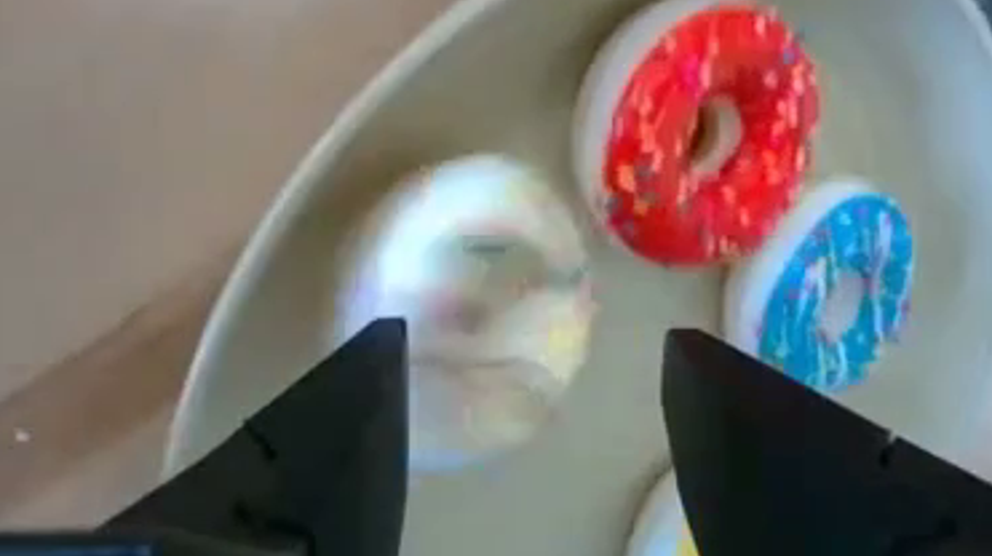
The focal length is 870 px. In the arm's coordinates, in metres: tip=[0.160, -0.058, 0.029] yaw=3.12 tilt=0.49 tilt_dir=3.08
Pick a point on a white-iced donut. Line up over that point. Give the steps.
White-iced donut: at (466, 260)
Going straight down, the gripper lands at: (477, 301)
Error right in the picture: about -0.001 m
Error up in the picture: about 0.006 m
Picture right, in the arm's axes = (cos(yaw), sin(yaw)) = (cos(3.12), sin(3.12)) = (-1.000, 0.022)
Picture up, in the arm's axes = (-sin(yaw), cos(yaw)) = (-0.022, -1.000)
Move = error right * picture right + error up * picture up = -0.001 * (-1.000, 0.022) + 0.006 * (-0.022, -1.000) = (0.001, -0.006) m
New position = tip + move = (0.160, -0.058) + (0.001, -0.006) = (0.161, -0.064) m
Length of the move = sqrt(0.001^2 + (-0.006)^2) = 0.006 m
Lined up to begin with (within 0.02 m)? 0.006 < 0.02, so yes
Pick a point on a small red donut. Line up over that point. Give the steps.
Small red donut: at (709, 199)
Going straight down, the gripper lands at: (477, 301)
Error right in the picture: about 0.045 m
Error up in the picture: about 0.007 m
Picture right, in the arm's axes = (cos(yaw), sin(yaw)) = (cos(3.12), sin(3.12)) = (-1.000, 0.022)
Picture up, in the arm's axes = (-sin(yaw), cos(yaw)) = (-0.022, -1.000)
Move = error right * picture right + error up * picture up = 0.045 * (-1.000, 0.022) + 0.007 * (-0.022, -1.000) = (-0.045, -0.006) m
New position = tip + move = (0.160, -0.058) + (-0.045, -0.006) = (0.115, -0.064) m
Length of the move = sqrt((-0.045)^2 + (-0.006)^2) = 0.045 m
Lined up to begin with (within 0.02 m)? 0.045 >= 0.02, so no
